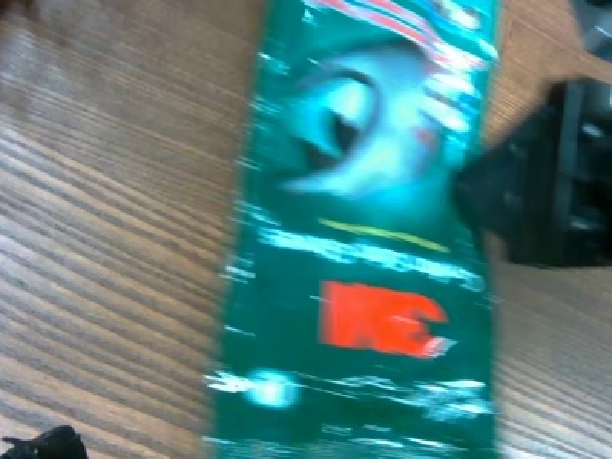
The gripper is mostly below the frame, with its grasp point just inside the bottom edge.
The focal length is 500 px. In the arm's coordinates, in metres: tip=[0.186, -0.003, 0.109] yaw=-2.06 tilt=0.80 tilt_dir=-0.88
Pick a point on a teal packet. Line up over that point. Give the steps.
Teal packet: at (352, 378)
Where the gripper would land: (254, 430)
Gap right in the image ~ 0.041 m
Gap up in the image ~ 0.023 m
Image right, in the arm's axes = (cos(yaw), sin(yaw)) = (cos(-2.06), sin(-2.06)) = (-0.470, -0.883)
Image up, in the arm's axes = (-sin(yaw), cos(yaw)) = (0.883, -0.470)
Move = gap right * image right + gap up * image up = 0.041 * (-0.470, -0.883) + 0.023 * (0.883, -0.470) = (0.001, -0.047) m
New position = tip + move = (0.186, -0.003) + (0.001, -0.047) = (0.187, -0.050) m
Distance to move = sqrt(0.001**2 + (-0.047)**2) = 0.047 m
Lined up to begin with (within 0.02 m)? 0.047 >= 0.02, so no
